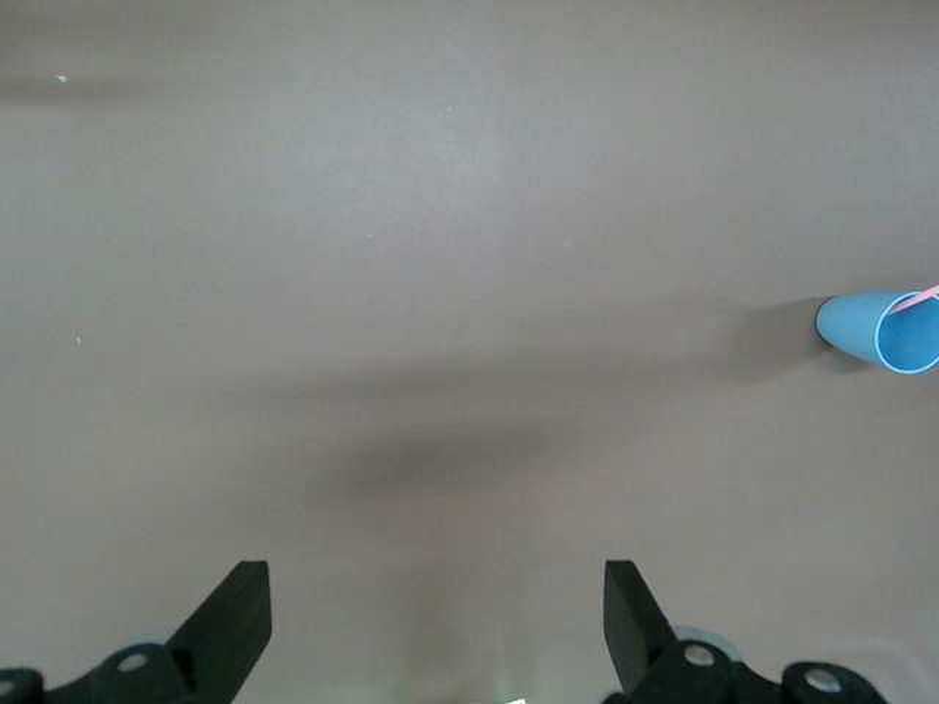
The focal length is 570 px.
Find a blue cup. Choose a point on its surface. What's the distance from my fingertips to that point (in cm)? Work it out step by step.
Where the fingertips would meet: at (438, 573), depth ~ 16.4 cm
Blue cup: at (901, 341), depth ~ 59.7 cm
Forward = object depth - fingertip depth = 59.7 - 16.4 = 43.3 cm
Right of the fingertips ~ 46.3 cm
Down from the fingertips ~ -8.1 cm
Total distance = sqrt(forward**2 + right**2 + down**2) = sqrt(43.3**2 + 46.3**2 + (-8.1)**2) = 63.9 cm
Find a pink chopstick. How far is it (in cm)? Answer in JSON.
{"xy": [911, 301], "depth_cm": 56.2}
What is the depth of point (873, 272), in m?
0.620
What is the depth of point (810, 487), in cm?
67.7
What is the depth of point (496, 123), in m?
0.558
